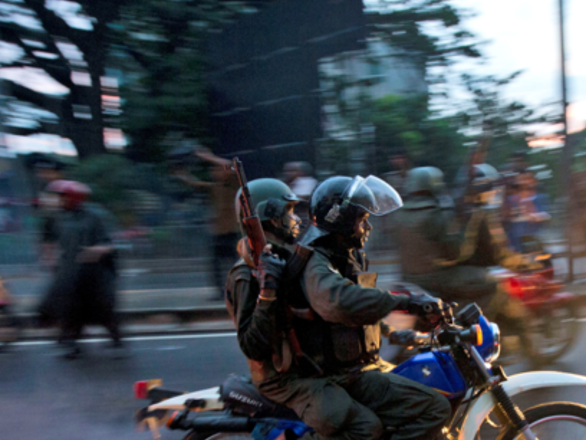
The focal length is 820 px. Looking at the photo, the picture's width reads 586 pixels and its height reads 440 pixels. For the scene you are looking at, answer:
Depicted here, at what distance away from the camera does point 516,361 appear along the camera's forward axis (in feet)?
21.4

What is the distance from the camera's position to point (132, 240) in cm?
1200

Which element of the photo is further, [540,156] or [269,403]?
[540,156]

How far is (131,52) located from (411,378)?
1375cm

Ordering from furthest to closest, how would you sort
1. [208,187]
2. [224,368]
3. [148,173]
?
[148,173], [208,187], [224,368]

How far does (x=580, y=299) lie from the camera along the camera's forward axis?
9.98 meters

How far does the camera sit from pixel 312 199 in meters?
3.30

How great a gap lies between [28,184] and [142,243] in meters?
4.56

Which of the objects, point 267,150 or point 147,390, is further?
point 267,150

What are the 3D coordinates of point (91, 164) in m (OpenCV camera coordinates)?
(-3.55, -0.97, 14.75)

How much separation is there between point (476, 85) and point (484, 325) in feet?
44.9

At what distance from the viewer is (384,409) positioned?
10.4ft

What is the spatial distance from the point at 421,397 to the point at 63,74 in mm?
15337

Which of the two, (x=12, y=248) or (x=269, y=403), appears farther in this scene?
(x=12, y=248)

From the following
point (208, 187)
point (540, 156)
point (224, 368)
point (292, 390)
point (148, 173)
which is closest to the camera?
point (292, 390)

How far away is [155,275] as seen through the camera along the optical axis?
1156 cm

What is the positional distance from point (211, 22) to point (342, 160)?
4.53 meters

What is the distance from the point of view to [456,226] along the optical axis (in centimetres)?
623

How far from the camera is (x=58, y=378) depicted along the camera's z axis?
719 cm

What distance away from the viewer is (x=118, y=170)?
14571 mm

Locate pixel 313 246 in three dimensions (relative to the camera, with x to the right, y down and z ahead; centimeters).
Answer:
(8, 11, 324)

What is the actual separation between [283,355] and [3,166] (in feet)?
34.2

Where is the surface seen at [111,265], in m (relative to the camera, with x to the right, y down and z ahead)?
(-1.82, 0.46, 8.34)
